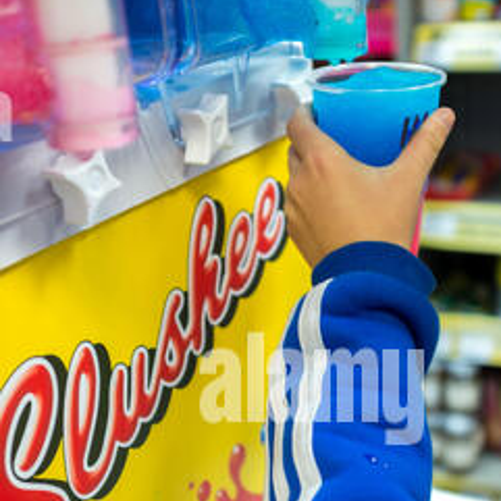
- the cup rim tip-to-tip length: 9 cm
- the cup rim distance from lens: 91 cm
